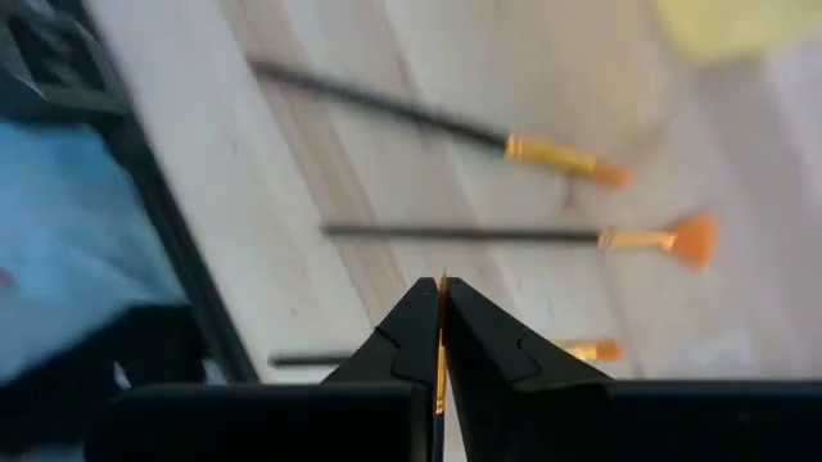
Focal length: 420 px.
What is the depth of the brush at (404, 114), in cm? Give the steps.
Actual size ≈ 17.7 cm
Edge pixels: (255, 73), (628, 177)
Size in the image = √((628 - 255)² + (177 - 73)²) = 387 px
Depth = focal length × actual size / size in the image = 420 × 17.7 / 387 = 19.2 cm
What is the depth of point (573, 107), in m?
0.180
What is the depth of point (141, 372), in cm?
23.4
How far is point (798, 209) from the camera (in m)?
0.172
